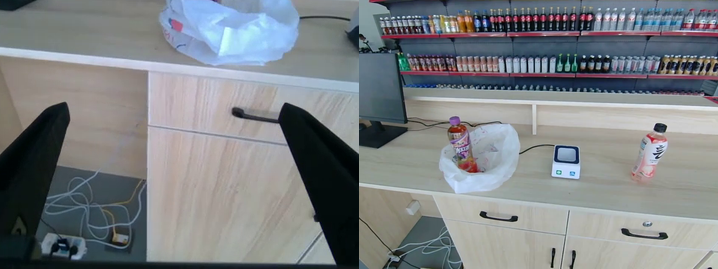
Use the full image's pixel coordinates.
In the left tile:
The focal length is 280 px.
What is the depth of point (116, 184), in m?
1.374
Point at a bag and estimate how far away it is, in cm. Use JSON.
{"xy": [241, 20], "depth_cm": 40.3}
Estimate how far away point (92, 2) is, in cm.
74.0
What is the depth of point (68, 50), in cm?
51.1
